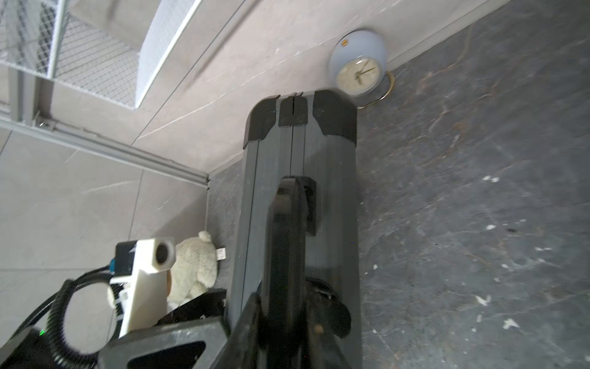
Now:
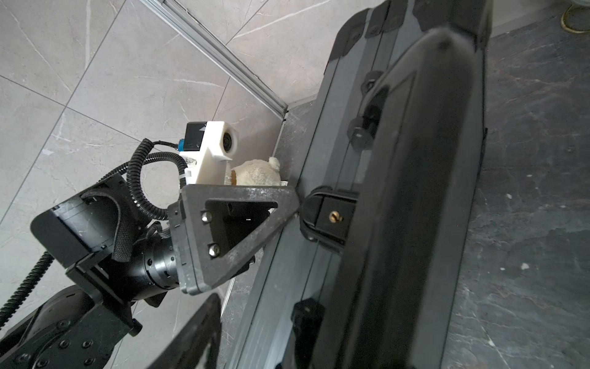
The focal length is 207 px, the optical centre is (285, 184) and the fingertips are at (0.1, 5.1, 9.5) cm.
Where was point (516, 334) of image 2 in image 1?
[383, 317]
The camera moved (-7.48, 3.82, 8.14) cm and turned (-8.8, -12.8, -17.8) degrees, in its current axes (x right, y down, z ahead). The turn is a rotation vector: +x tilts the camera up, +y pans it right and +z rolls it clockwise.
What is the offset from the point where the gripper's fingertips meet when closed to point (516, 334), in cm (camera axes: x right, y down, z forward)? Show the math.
Same point in image 1: (383, 317)
Lens distortion: small
With the camera's turn undone = (383, 317) rotated by (8.8, 12.8, 17.8) degrees = (389, 318)
Disparity in x = 389 − 516 = -127 px
Pixels from centre = 389 − 285 = 104 px
Depth = (focal length × move right − pixels from centre × move ahead) ÷ disparity = (207 × (-7.48) − 104 × 8.14) ÷ (-127) = (-1548.36 − 846.56) ÷ (-127) = -2394.92 ÷ (-127) = 18.9 cm
Right of the camera ≈ 21.2 cm
Down from the camera ≈ 12.7 cm
From the fingertips = (right, down, depth) − fingertips = (21.2, 12.7, 18.9) − (0.1, 5.1, 9.5) = (21.1, 7.6, 9.4) cm
Is that point where the fingertips would close? no
